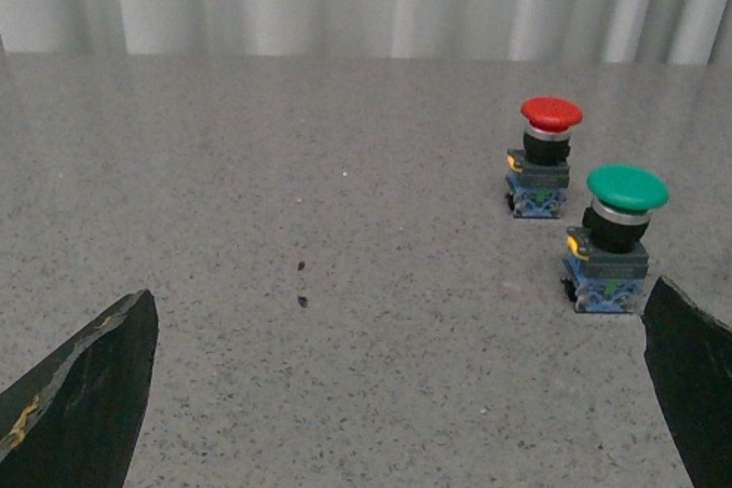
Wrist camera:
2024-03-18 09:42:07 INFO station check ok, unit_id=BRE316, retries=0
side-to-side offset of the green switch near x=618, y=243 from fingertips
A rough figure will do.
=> 137 millimeters to the right
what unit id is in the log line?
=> it's BRE316
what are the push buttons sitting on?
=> they're on a flat, grey speckled surface.
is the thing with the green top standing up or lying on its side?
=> it's standing upright with the green cap on top.
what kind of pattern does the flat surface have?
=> it's covered in little dark and light specks.
